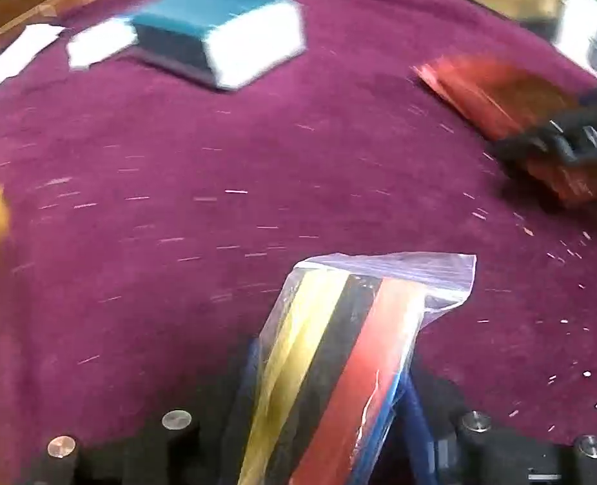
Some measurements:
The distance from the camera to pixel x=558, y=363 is 14 cm.
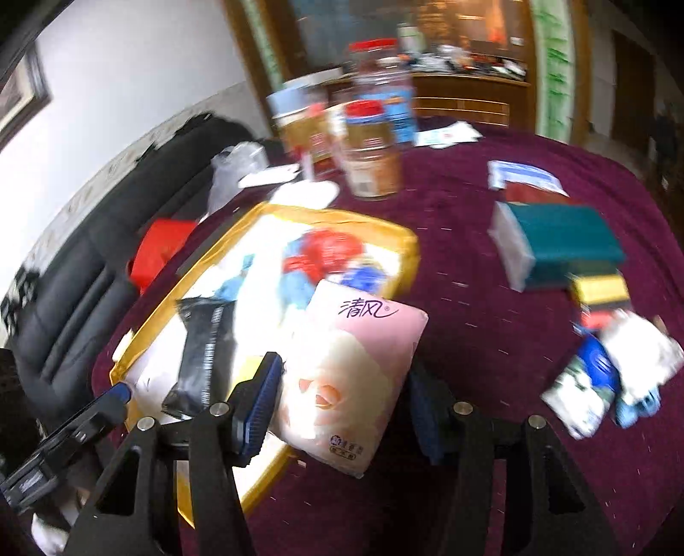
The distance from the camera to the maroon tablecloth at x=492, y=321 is 21 cm.
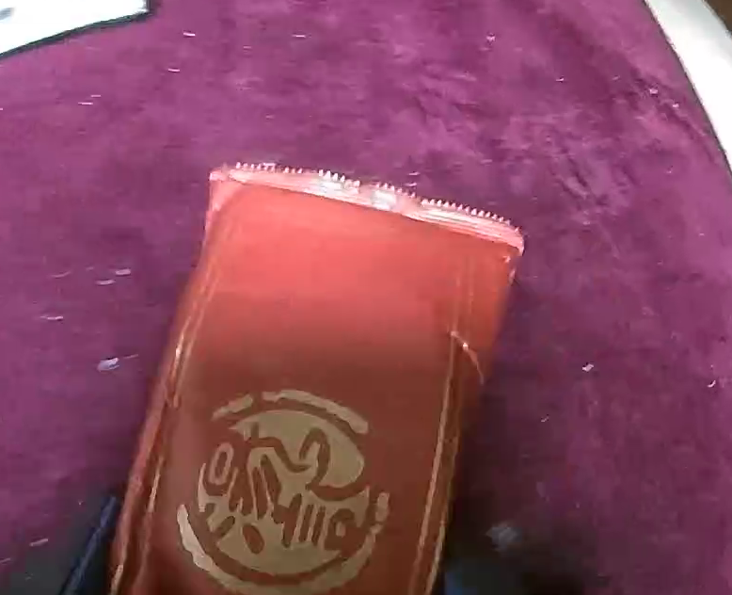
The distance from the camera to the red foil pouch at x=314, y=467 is 10 cm.
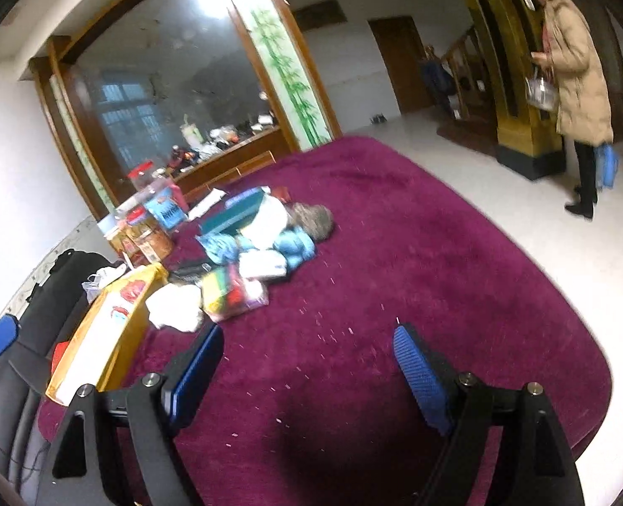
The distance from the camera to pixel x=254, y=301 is 29 cm.
